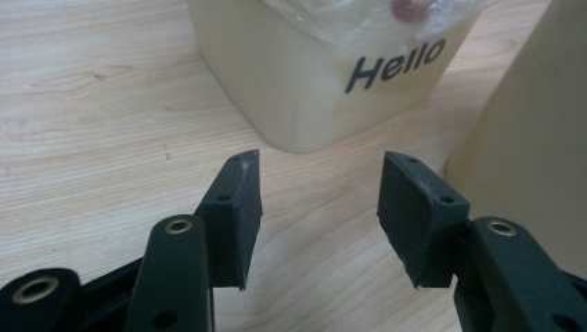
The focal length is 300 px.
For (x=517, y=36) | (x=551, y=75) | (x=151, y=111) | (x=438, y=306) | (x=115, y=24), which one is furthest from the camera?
(x=517, y=36)

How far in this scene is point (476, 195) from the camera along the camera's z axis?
0.468 feet

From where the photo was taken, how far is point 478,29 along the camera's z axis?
0.911ft

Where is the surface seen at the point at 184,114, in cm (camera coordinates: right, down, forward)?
(-6.8, -3.3, 18.7)

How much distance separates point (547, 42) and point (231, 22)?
0.424ft

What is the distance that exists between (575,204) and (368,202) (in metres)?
0.080

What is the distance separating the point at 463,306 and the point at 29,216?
180 millimetres

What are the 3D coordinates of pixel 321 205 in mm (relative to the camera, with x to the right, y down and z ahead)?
(15, 20, 155)

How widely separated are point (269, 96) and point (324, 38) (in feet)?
0.152

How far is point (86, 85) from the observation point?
19.7 cm

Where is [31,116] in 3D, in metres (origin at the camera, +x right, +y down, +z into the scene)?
(-0.156, -0.030, 0.178)

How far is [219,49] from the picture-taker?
17.9cm

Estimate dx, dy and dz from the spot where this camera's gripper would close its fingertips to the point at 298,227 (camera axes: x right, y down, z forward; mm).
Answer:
(-7, 23, 34)

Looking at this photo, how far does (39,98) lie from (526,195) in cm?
26.6

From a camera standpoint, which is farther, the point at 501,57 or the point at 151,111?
the point at 501,57

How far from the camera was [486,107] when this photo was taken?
0.461ft

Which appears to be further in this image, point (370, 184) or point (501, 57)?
point (501, 57)

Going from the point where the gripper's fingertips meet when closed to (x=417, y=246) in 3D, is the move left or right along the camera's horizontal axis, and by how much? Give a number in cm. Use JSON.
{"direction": "right", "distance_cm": 2.3}

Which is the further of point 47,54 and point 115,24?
point 115,24

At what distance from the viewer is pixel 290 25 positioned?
11.3cm

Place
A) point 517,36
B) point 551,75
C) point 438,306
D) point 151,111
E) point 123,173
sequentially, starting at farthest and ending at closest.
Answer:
point 517,36
point 151,111
point 123,173
point 438,306
point 551,75

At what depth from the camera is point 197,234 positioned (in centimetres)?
6.8

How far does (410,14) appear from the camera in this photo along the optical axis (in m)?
0.121

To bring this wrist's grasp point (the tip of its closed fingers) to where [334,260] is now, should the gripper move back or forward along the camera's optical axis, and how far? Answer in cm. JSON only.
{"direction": "forward", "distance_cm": 2.5}

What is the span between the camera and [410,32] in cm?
11.9

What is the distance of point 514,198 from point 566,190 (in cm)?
2.1

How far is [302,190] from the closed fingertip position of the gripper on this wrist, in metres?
0.047
